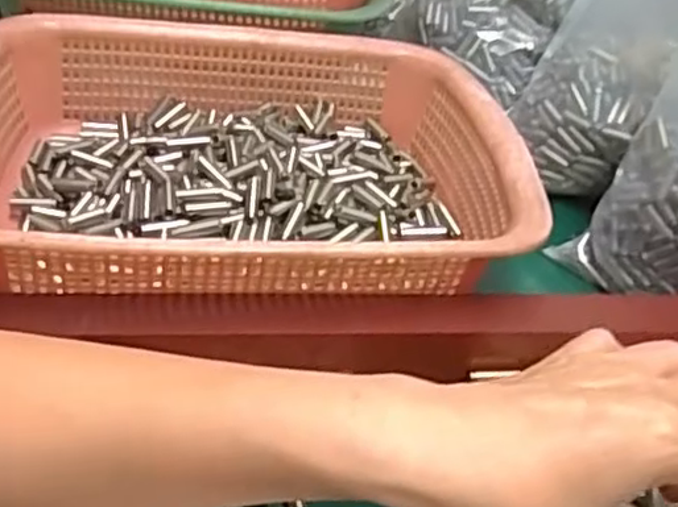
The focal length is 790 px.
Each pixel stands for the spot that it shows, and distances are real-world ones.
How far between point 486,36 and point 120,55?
0.810 feet

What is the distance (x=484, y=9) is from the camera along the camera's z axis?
0.54 metres

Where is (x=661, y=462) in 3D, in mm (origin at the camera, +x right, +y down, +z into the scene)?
(99, 64, 254)

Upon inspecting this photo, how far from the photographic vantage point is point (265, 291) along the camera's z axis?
361mm

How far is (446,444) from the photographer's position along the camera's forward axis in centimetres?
24.5

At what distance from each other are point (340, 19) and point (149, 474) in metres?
0.35

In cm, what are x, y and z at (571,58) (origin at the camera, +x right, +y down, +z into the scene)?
(14.6, -12.4, 49.7)

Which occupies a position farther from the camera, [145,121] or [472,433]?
[145,121]

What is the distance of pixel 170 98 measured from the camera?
1.630 feet

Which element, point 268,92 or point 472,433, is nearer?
point 472,433

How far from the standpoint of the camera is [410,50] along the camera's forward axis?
1.664 ft

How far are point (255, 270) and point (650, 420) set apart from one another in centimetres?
17.1

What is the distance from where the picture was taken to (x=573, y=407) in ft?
0.85

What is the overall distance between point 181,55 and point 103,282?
7.86 inches

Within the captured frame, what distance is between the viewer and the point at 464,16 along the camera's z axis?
1.789ft

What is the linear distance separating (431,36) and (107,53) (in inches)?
8.87

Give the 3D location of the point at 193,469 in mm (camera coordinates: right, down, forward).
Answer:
(-46, 67, 249)

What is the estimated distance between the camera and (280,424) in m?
0.24

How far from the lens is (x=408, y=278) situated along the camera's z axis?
0.37m

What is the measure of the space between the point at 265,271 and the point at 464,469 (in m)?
0.14
